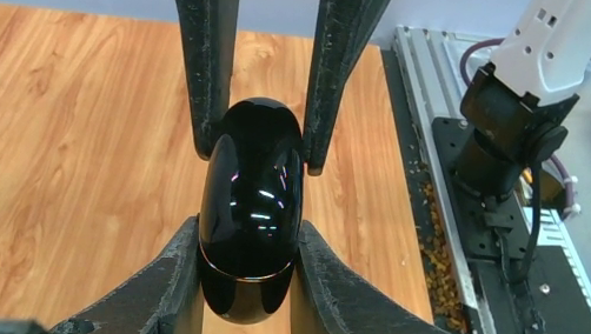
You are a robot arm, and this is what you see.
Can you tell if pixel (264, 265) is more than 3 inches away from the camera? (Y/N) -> Y
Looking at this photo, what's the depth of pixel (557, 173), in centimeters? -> roughly 59.9 centimeters
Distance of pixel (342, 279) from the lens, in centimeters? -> roughly 10.0 centimeters
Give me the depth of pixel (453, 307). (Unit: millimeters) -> roughly 480 millimeters
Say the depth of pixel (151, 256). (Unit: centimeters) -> roughly 44.8 centimeters
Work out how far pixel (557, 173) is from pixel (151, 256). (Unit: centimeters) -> roughly 45.8 centimeters
